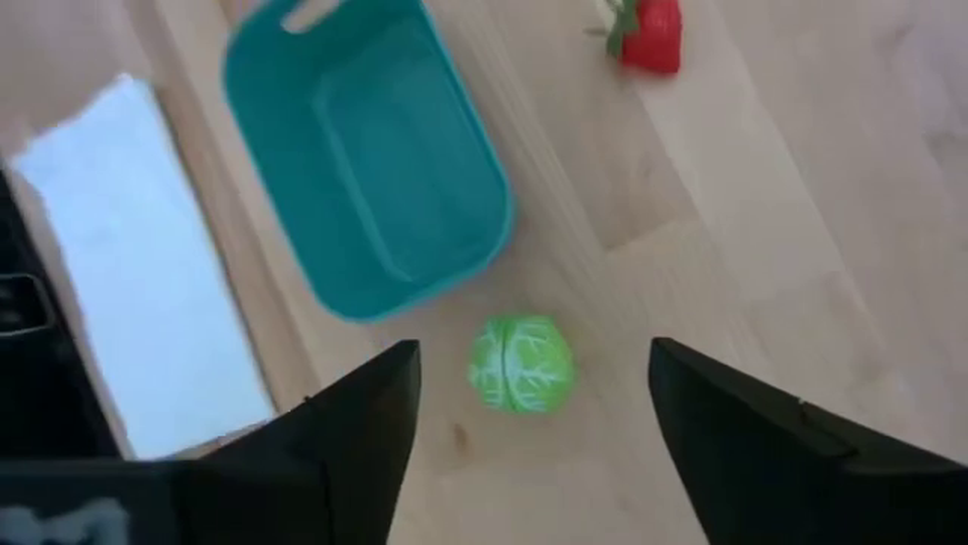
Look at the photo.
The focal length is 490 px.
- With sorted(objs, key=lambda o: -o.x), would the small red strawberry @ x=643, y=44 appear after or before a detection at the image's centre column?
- before
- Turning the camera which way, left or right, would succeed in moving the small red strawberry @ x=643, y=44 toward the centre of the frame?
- right
